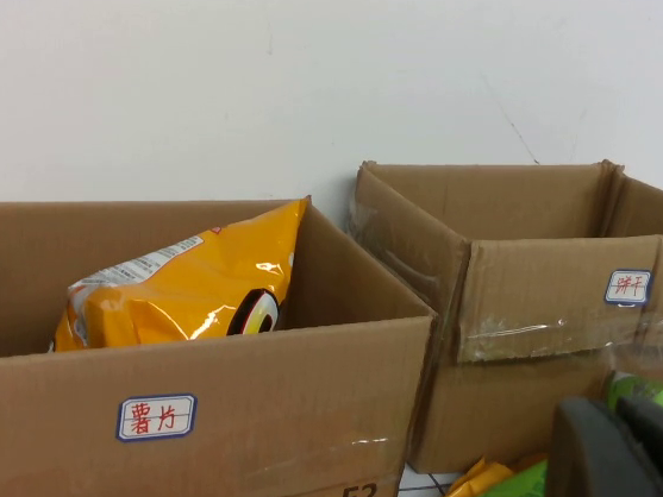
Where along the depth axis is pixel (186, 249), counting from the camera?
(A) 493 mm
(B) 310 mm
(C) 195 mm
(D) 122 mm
(A) 493 mm
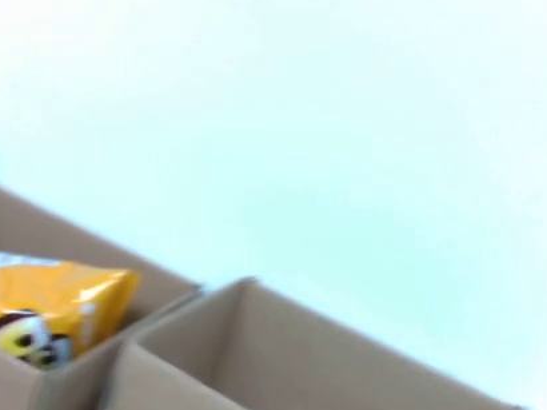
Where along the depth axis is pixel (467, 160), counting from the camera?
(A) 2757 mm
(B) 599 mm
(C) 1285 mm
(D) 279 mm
(B) 599 mm
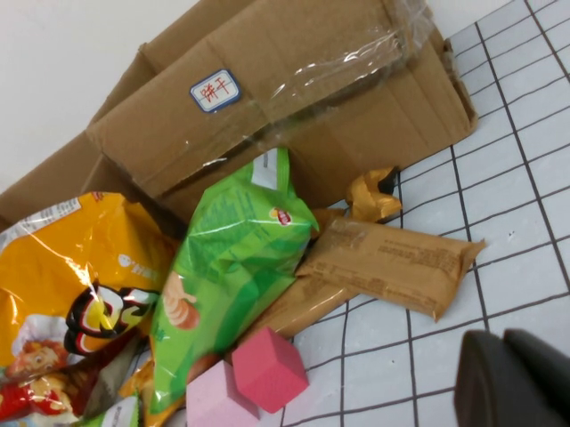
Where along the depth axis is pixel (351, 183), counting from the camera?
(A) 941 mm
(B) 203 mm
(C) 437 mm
(C) 437 mm
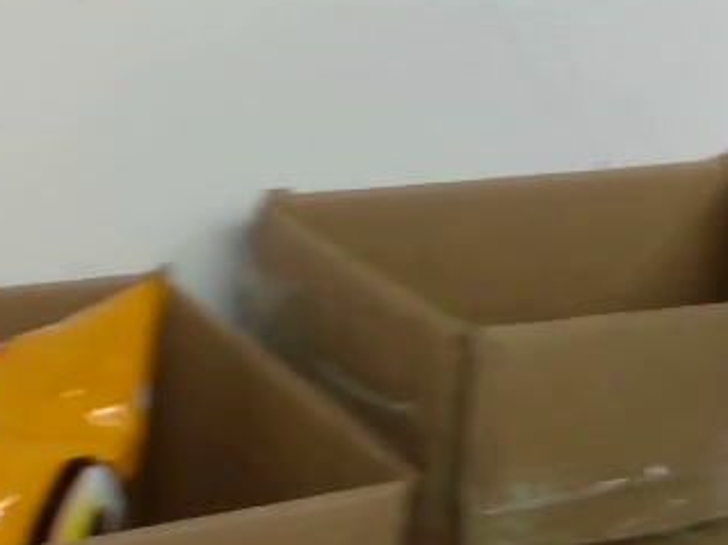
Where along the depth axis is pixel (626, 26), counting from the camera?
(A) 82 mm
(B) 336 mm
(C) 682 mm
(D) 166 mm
(C) 682 mm
